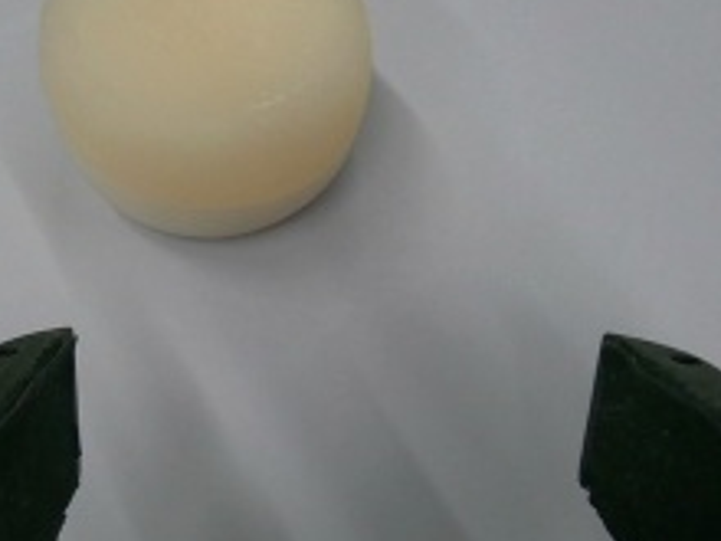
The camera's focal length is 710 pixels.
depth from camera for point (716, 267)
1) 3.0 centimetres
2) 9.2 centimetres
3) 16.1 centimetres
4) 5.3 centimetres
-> 3
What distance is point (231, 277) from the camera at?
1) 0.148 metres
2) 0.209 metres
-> 1
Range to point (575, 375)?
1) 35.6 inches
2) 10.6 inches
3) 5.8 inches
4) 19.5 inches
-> 3
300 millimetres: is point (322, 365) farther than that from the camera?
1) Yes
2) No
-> 2
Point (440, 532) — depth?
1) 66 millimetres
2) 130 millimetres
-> 2
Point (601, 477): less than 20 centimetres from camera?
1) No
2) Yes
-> 2
